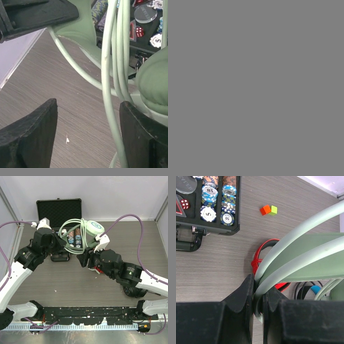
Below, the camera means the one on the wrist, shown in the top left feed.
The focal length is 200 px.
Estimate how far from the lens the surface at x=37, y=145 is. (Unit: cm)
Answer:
approximately 9.9cm
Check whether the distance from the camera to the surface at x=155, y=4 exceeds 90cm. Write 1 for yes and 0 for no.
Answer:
0
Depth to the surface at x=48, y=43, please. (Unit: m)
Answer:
approximately 0.680m
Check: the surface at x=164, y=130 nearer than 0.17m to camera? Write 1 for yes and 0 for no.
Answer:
1
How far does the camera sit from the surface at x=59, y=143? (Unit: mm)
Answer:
approximately 507mm
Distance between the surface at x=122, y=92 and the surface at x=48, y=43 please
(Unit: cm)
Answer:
approximately 58.0cm
